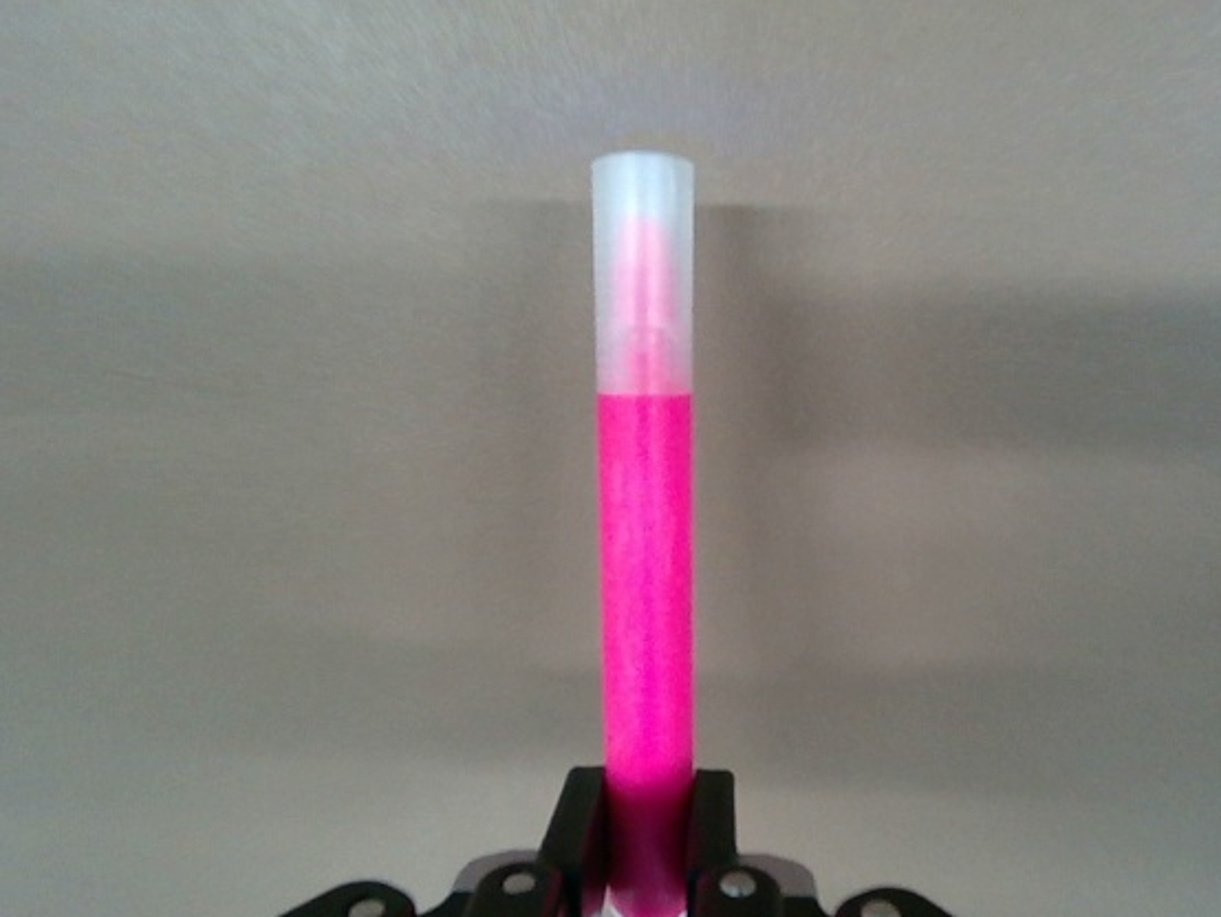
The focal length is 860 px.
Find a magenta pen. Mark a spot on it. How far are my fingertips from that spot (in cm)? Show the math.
Where the fingertips would meet: at (654, 823), depth ~ 16.4 cm
Magenta pen: at (644, 190), depth ~ 12.2 cm
Forward = object depth - fingertip depth = 12.2 - 16.4 = -4.2 cm
Right of the fingertips ~ 0.1 cm
Down from the fingertips ~ -10.6 cm
Total distance = sqrt(forward**2 + right**2 + down**2) = sqrt((-4.2)**2 + 0.1**2 + (-10.6)**2) = 11.4 cm
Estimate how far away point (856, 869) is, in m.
0.217
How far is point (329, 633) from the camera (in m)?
0.202
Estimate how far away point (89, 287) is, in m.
0.176
